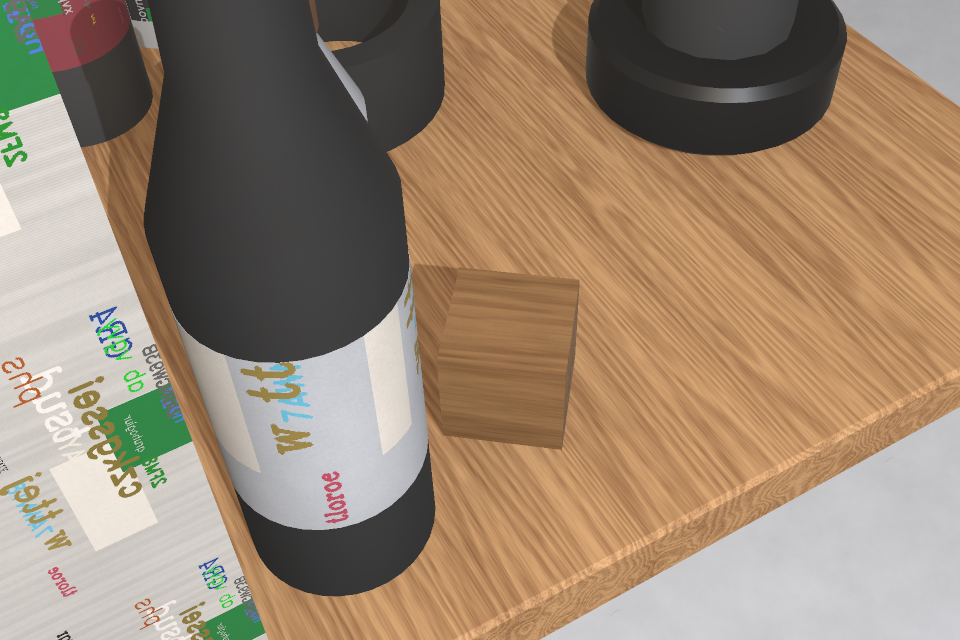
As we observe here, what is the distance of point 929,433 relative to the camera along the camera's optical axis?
114.1cm

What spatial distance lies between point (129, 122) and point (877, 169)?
1.053 ft

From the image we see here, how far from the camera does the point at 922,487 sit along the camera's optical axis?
3.609 ft

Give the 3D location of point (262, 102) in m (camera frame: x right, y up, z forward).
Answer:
(-0.043, 0.043, 0.223)

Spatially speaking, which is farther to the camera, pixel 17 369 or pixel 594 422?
pixel 594 422

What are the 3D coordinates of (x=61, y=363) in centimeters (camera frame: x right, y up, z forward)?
(-7.1, -0.7, 19.0)

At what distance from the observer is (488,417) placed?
0.373 metres

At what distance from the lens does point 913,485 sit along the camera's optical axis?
1.102 m

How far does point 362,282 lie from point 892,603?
0.906 m

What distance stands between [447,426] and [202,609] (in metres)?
0.134

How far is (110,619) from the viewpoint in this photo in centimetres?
24.7

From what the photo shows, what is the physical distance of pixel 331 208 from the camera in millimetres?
239

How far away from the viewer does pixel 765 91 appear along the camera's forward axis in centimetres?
45.0

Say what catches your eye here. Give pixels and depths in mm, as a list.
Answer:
- cube (508, 357): 355 mm

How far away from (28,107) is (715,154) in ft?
1.166

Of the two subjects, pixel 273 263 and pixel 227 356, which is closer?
pixel 273 263

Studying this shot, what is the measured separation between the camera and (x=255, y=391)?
10.62 inches

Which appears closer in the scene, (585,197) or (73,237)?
(73,237)
